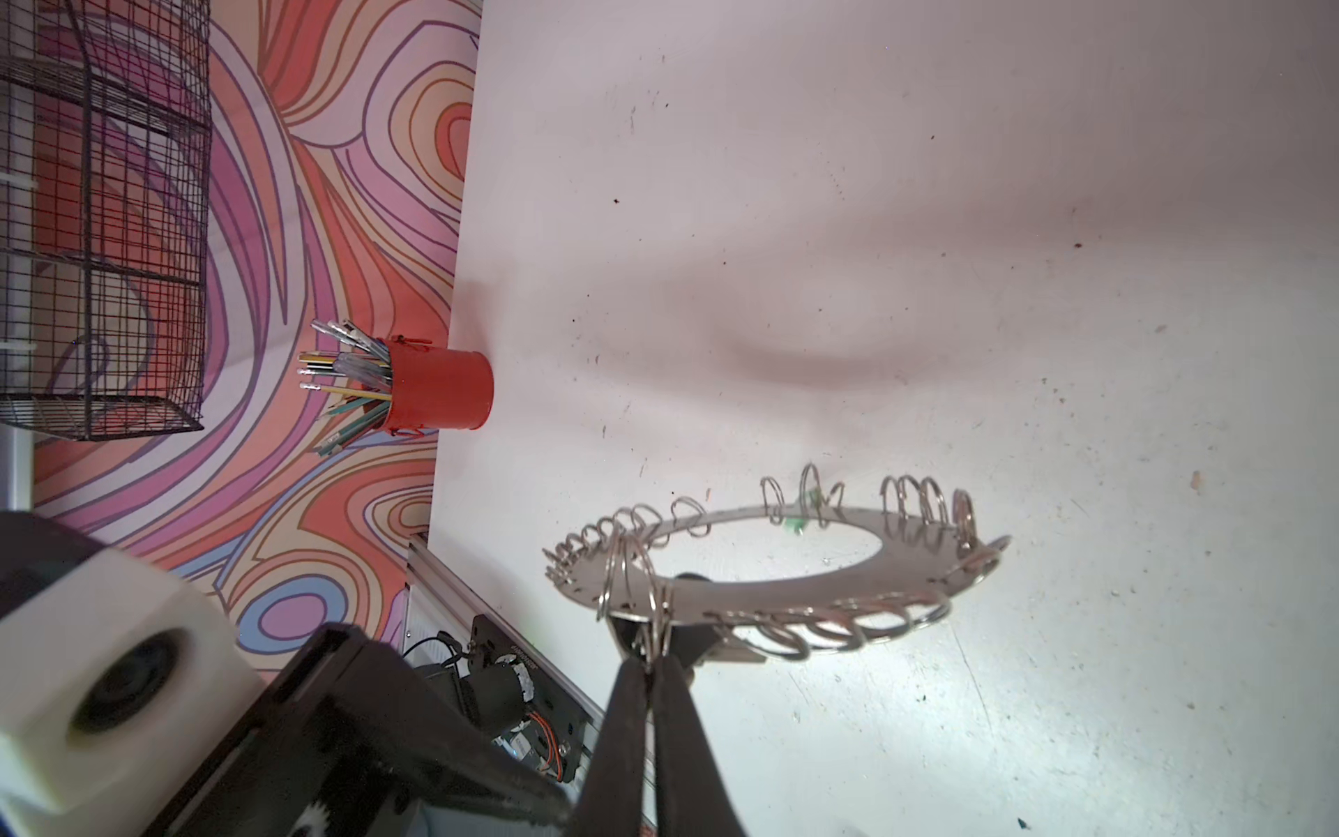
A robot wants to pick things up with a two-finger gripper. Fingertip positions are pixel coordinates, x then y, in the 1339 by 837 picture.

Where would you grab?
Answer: [[911, 516], [912, 463]]

